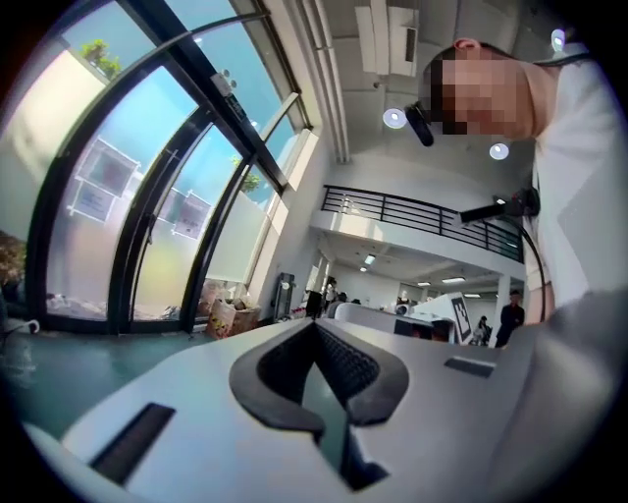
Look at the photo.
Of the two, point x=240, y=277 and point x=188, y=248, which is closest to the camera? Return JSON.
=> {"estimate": "point x=188, y=248"}
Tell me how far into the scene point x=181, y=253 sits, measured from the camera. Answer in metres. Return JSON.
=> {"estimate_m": 1.24}
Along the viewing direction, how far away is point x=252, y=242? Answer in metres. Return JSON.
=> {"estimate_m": 2.18}
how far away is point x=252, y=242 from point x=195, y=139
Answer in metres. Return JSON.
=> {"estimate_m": 1.53}
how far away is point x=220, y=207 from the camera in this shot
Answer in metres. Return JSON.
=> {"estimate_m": 1.56}
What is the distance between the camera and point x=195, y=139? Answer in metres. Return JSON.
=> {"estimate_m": 1.06}
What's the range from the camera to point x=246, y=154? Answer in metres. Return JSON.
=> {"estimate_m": 1.69}
